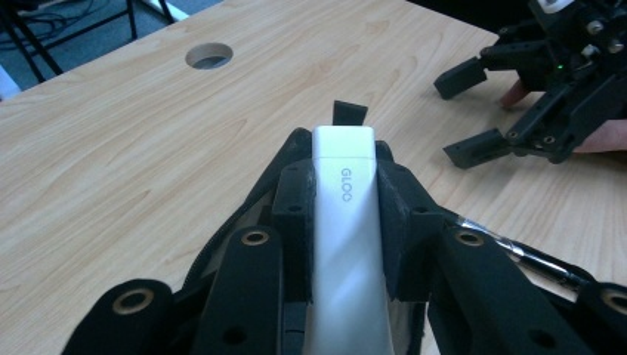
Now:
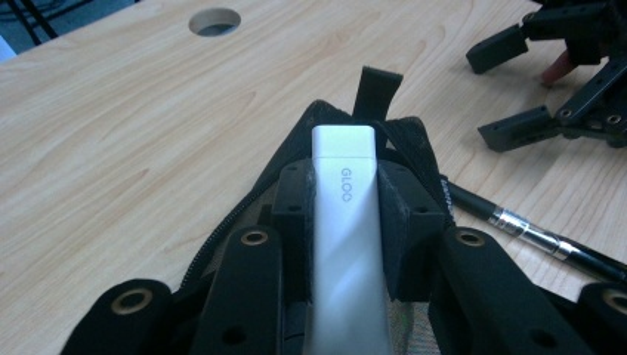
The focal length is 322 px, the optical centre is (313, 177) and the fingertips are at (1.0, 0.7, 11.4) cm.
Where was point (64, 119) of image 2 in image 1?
[72, 146]
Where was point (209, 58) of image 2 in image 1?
[204, 89]
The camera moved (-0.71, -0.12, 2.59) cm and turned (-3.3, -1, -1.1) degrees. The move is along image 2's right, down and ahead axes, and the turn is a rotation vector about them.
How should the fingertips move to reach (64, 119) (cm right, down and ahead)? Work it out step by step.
In image 1: (72, 146)
Lens distortion: small
With the camera's turn undone = (72, 146) rotated by (3.3, 1, 1.1) degrees = (80, 123)
Parallax in x = 80 - 64 = 16 px
Pixels from centre = 80 - 313 = -233 px
Depth = (focal length × move right - pixels from centre × move ahead) / parallax = (322 × (-0.71) - (-233) × 2.59) / 16 = (-228.62 - (-603.47)) / 16 = 374.85 / 16 = 23.4 cm
Right of the camera ≈ -18.3 cm
Down from the camera ≈ -4.3 cm
Offset = (right, down, depth) - fingertips = (-18.3, -4.3, 23.4) - (1.0, 0.7, 11.4) = (-19.3, -5.0, 12.0) cm
Would the fingertips close on that exact spot? no
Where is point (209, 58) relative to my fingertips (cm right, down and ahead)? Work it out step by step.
In image 1: (204, 89)
Lens distortion: small
With the camera's turn undone = (204, 89) rotated by (3.3, 1, 1.1) degrees = (210, 67)
Parallax in y = 67 - 58 = 9 px, too small to triangulate
Depth ≈ 27.8 cm
Right of the camera ≈ -9.1 cm
Down from the camera ≈ -10.4 cm
Offset = (right, down, depth) - fingertips = (-9.1, -10.4, 27.8) - (1.0, 0.7, 11.4) = (-10.1, -11.1, 16.4) cm
Would the fingertips close on that exact spot? no
